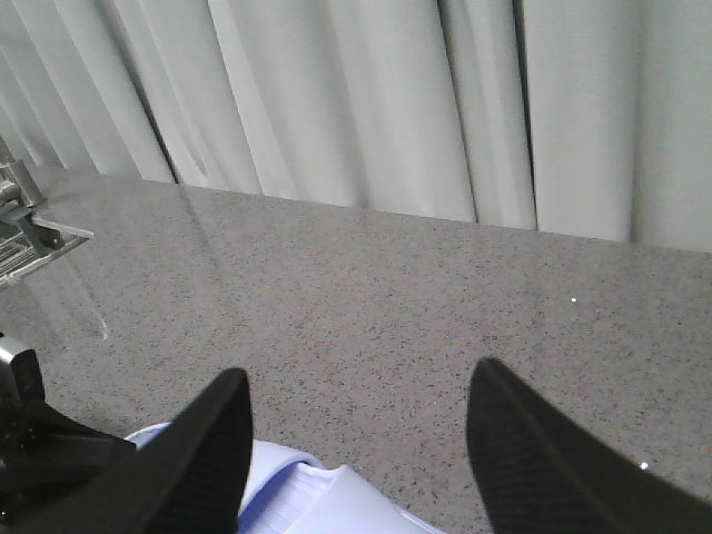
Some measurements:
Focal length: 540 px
Prompt: Is point (155, 138) nearer to the camera than point (1, 304), or the other way round?
Response: Point (1, 304)

Prompt: In terms of distance to the camera, which is greater: point (444, 412) or point (402, 354)?
Response: Point (402, 354)

Prompt: camera to point (674, 246) distance pls
Response: 55.5 cm

Prompt: How far from the camera would you say point (57, 330) is?
Response: 67.0 cm

Prompt: Camera distance of point (239, 237)?
Response: 77.6 cm

Prompt: dist point (239, 237) to point (402, 354)?
Response: 36.7 cm

Prompt: What is the direct line distance between point (444, 412) and point (155, 138)?
Response: 80.9 cm

